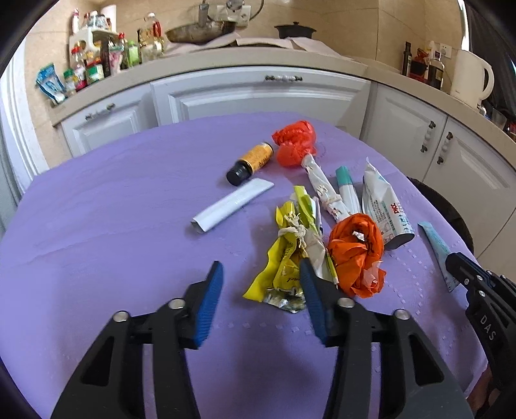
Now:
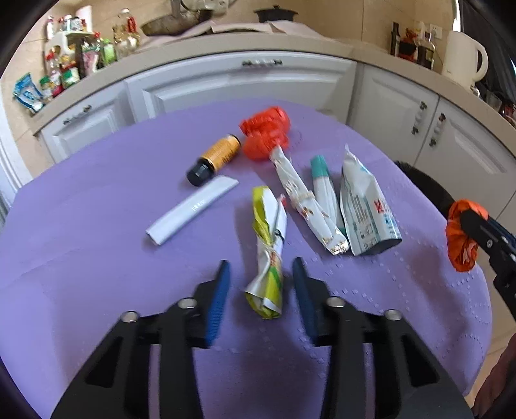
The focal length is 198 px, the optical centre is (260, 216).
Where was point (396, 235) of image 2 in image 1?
[409, 231]
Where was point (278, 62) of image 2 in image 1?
[299, 78]
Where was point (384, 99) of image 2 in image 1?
[396, 117]
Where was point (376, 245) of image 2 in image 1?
[393, 240]
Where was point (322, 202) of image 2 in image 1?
[348, 205]
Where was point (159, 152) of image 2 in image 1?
[192, 153]
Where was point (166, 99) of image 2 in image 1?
[191, 105]
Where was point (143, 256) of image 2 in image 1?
[185, 243]
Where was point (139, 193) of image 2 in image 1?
[176, 188]
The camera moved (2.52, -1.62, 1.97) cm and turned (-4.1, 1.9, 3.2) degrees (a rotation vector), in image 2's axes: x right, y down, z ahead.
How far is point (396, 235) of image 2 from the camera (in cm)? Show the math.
Same point in image 1: (409, 231)
Lens distortion: too large to triangulate
Depth by eye: about 11.2 cm
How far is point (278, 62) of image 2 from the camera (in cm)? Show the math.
Same point in image 1: (299, 78)
Lens distortion: too large to triangulate
Depth by eye: about 43.9 cm
